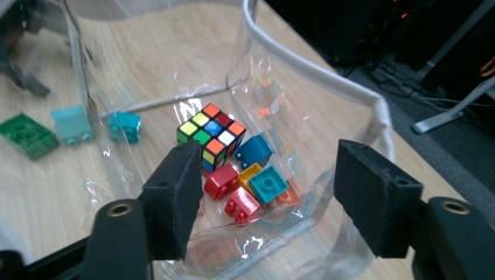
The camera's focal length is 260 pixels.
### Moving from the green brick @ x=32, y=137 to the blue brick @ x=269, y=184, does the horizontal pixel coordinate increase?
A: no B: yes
B

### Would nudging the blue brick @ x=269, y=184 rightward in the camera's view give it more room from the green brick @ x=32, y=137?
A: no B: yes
B

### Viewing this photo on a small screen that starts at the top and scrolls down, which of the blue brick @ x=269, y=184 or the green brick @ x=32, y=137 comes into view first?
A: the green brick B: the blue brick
A

